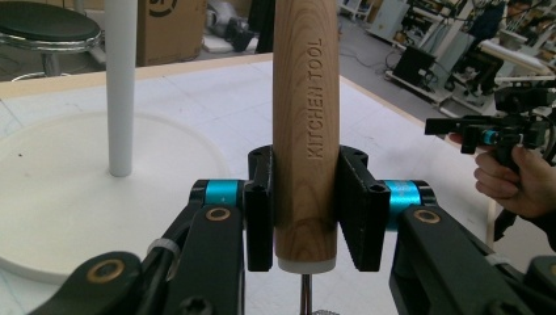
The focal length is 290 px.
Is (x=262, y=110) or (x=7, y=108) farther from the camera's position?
(x=262, y=110)

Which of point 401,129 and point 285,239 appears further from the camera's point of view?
point 401,129

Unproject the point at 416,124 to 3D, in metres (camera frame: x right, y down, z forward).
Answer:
(0.310, -0.075, 0.636)

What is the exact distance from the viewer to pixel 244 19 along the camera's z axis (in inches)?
110.46

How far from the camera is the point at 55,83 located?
37.1 centimetres

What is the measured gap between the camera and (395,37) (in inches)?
181.04

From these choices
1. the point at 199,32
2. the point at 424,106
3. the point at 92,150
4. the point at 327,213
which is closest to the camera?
the point at 327,213

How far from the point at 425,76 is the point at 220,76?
2.924 m

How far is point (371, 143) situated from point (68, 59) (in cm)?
175.5

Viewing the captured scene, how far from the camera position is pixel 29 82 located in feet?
1.180

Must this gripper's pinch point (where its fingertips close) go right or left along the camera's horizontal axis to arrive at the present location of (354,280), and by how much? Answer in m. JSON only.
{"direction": "right", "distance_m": 0.063}

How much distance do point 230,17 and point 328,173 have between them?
2.617 meters

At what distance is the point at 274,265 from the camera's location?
255 mm

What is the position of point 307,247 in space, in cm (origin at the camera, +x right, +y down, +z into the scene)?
(0.9, 2.7, 8.4)

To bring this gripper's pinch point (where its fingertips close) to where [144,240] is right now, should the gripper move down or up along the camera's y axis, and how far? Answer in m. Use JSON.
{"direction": "down", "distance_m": 0.059}

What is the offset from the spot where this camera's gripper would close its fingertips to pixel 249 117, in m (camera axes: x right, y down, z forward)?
(-0.053, -0.068, 0.322)

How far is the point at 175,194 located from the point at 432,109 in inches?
122.59

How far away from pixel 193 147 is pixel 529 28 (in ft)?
15.018

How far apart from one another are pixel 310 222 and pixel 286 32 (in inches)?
2.28

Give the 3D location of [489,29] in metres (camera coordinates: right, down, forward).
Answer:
(2.076, -1.255, 2.770)

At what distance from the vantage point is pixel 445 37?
284.3 centimetres

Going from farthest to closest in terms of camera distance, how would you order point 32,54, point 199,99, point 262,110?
point 32,54 > point 262,110 > point 199,99

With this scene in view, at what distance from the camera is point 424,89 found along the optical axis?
3.041 meters

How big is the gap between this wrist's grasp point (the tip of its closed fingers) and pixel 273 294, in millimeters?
162

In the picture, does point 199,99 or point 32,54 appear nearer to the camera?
point 199,99

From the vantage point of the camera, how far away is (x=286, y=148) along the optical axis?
0.083 metres

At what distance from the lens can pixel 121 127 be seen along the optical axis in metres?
0.234
